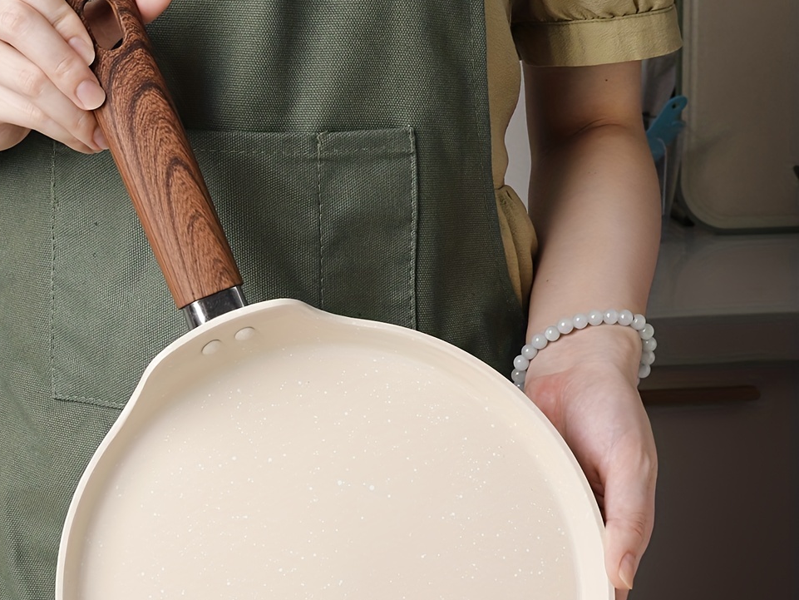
**Is the beaded bracelet at (x=579, y=324) nearer to the camera than the wooden pan handle at (x=146, y=132), or the other way round?**
Looking at the wooden pan handle at (x=146, y=132) and the beaded bracelet at (x=579, y=324), the camera sits closer to the wooden pan handle.

**What depth does the camera see the surface at (x=159, y=171) at?**
In camera coordinates, the surface at (x=159, y=171) has a depth of 725 millimetres.

**If I drew a straight line from the beaded bracelet at (x=579, y=324) to the wooden pan handle at (x=146, y=132), how long would it be?**
The Euclidean distance from the beaded bracelet at (x=579, y=324) to the wooden pan handle at (x=146, y=132) measures 254 millimetres.

**Taking depth into account, what's the distance between the frying pan at (x=315, y=557) and the apron pocket at (x=269, y=230)?**
A straight line from the frying pan at (x=315, y=557) to the apron pocket at (x=269, y=230) would be 175 millimetres long.

**How far is the apron pocket at (x=269, y=230) from where the picture was taken?**
The distance from the camera to the apron pocket at (x=269, y=230) comes out to 833 millimetres.

**Please give distance of the surface at (x=628, y=459) from the surface at (x=159, y=171).**
The distance of the surface at (x=628, y=459) from the surface at (x=159, y=171) is about 246 millimetres.

**What's the camera's distance to the surface at (x=272, y=430)?**
The surface at (x=272, y=430) is at a depth of 738 millimetres.

**Based on this photo, what's the distance between the surface at (x=66, y=413) and the surface at (x=272, y=430)?**
The straight-line distance between the surface at (x=66, y=413) and the surface at (x=272, y=430) is 158 millimetres.

